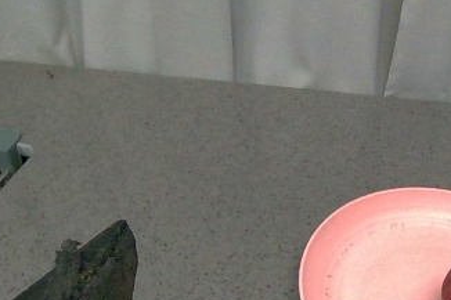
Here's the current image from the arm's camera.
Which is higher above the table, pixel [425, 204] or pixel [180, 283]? pixel [425, 204]
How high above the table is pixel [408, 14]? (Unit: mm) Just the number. 123
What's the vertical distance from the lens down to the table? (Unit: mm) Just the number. 349
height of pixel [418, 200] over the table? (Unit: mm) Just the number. 25
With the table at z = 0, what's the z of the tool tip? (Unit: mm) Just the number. 279
